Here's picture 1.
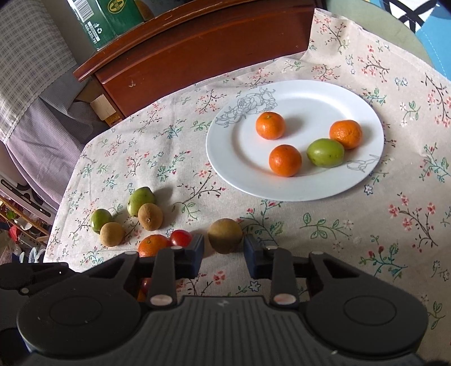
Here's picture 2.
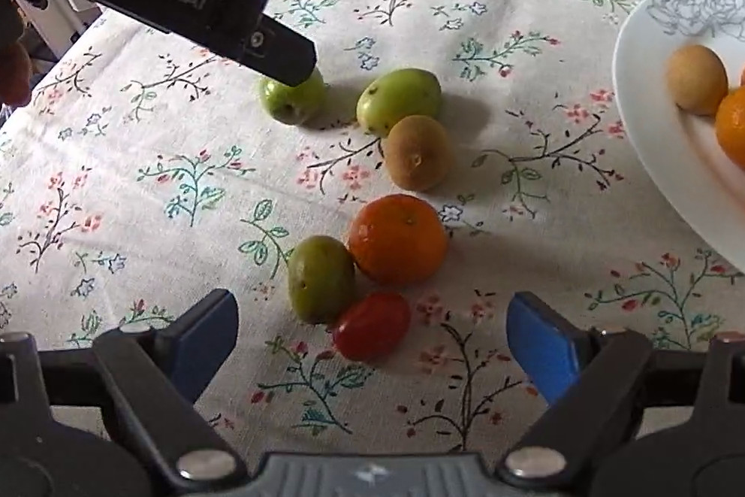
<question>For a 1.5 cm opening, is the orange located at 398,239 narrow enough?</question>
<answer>No.</answer>
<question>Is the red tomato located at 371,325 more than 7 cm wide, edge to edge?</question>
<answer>No.</answer>
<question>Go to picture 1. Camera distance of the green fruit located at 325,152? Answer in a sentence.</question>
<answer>I'd estimate 17 cm.</answer>
